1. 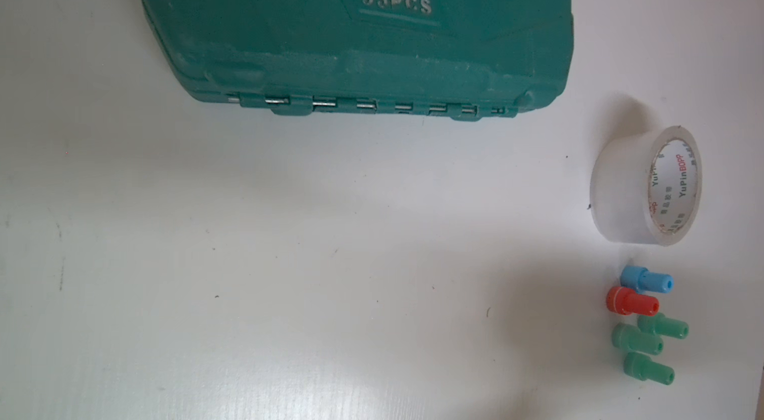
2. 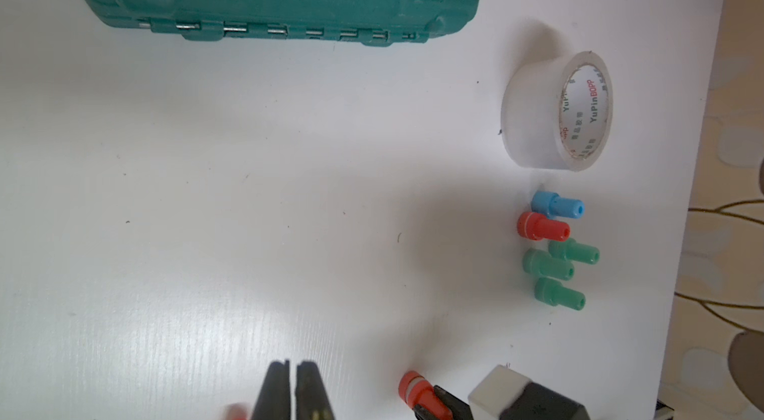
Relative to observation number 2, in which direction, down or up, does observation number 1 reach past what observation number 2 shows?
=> up
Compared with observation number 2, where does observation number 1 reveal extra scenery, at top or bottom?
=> top
